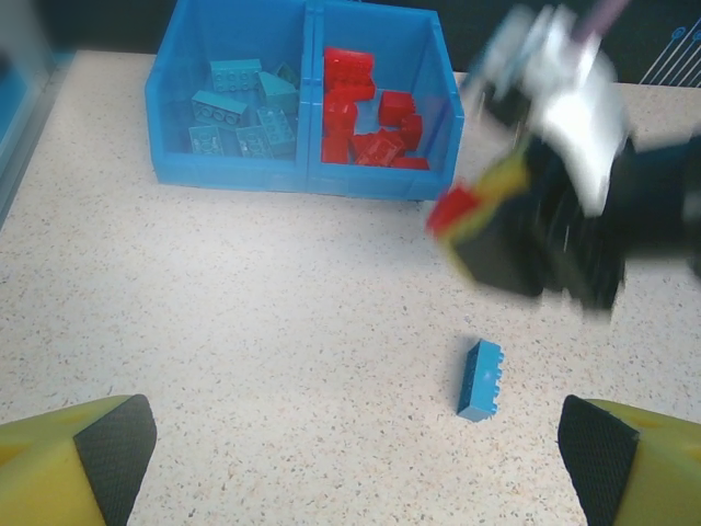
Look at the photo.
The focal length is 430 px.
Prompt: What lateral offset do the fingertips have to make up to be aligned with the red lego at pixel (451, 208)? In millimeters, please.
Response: right 56 millimeters

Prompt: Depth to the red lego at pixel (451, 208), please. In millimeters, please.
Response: 257 millimeters

